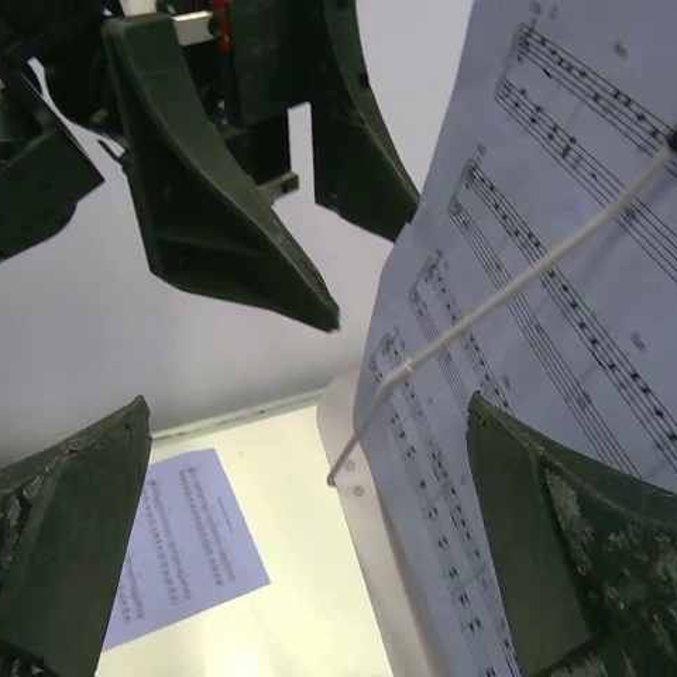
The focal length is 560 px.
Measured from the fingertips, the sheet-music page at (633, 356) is 3.2 inches away.
